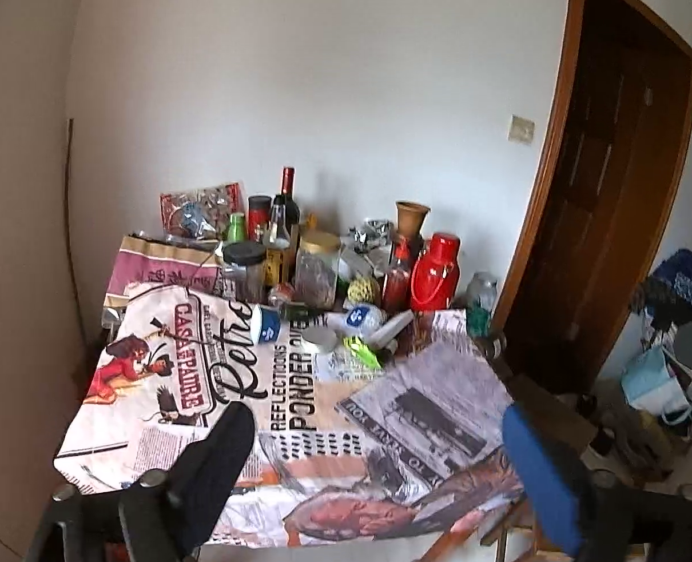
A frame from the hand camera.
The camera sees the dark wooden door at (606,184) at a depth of 141.4 cm.
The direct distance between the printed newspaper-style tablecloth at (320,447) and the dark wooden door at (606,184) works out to 184.1 cm.
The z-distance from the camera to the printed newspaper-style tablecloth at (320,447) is 45.5 cm.
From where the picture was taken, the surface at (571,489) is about 6.0 cm away.
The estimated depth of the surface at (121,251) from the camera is 67.8 cm.
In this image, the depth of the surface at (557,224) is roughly 174.4 cm.
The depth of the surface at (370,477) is 41.7 cm.
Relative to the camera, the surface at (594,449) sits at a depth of 119.5 cm.
